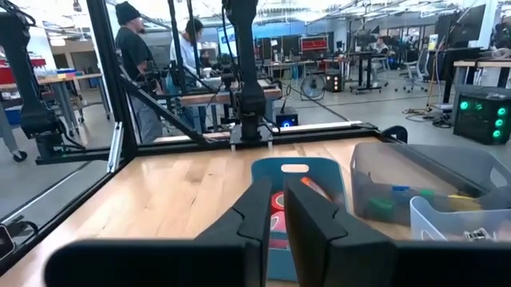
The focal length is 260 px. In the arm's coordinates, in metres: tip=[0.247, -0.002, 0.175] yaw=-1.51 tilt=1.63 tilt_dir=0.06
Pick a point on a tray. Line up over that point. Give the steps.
Tray: at (295, 167)
Where the gripper would land: below the image
Offset right in the image ≈ 0.049 m
Offset up in the image ≈ 0.329 m
Image right, in the arm's axes = (cos(yaw), sin(yaw)) = (cos(-1.51), sin(-1.51)) = (0.061, -0.998)
Image up, in the arm's axes = (-sin(yaw), cos(yaw)) = (0.998, 0.061)
Move = offset right × image right + offset up × image up = 0.049 × (0.061, -0.998) + 0.329 × (0.998, 0.061) = (0.331, -0.029) m
New position = tip + move = (0.247, -0.002) + (0.331, -0.029) = (0.578, -0.031) m
Distance to move = √(0.331² + (-0.029)²) = 0.332 m
Lined up already (within 0.02 m)? 0.332 ≥ 0.02, so no
